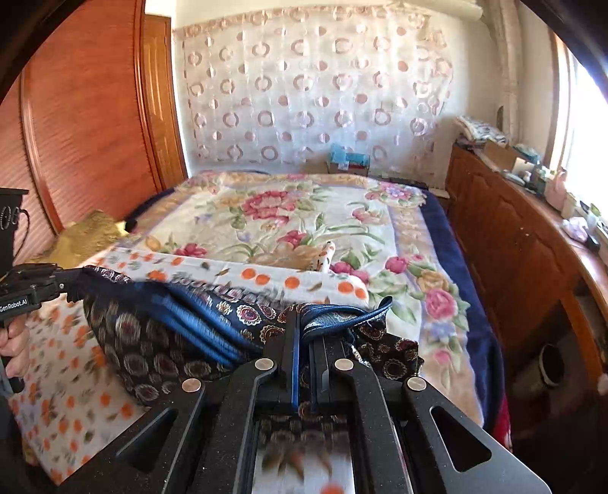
### How far is the point at column 184, row 174 from me, looking through this camera, in inches? Tell me briefly.
78.7 inches from the camera.

### Give me the range from the camera to the point at column 428, row 276. [inches] Tell me briefly.
Roughly 25.9 inches.

### Which lies at the greater depth: the point at column 430, row 254 or the point at column 469, row 108? Answer in a sentence.
It's the point at column 469, row 108.

### What is the distance between the point at column 151, row 170 and the point at column 428, row 276, measured point to point, in inches? Tell me briefly.
Straight line: 54.8 inches.

### Say the depth of the point at column 151, row 170. [inches] Tell me briefly.
40.7 inches from the camera.

### How far back from the lens is the point at column 409, row 146, in inches? Tell me briefly.
59.6 inches or so.

